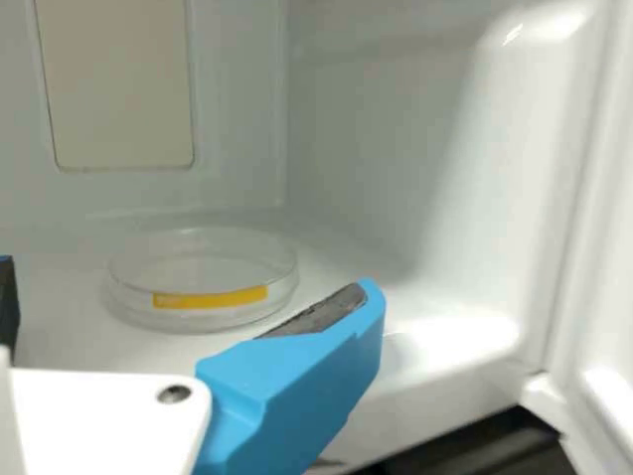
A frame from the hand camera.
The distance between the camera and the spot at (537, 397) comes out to 200 mm.
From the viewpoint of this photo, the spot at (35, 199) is 364 mm away.
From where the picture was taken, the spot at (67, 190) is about 372 mm away.
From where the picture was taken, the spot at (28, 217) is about 363 mm away.
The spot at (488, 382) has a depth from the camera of 193 mm.
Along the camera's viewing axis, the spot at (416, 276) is 271 mm out.
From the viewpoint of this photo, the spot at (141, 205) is 401 mm away.
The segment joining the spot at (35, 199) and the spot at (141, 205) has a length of 80 mm.
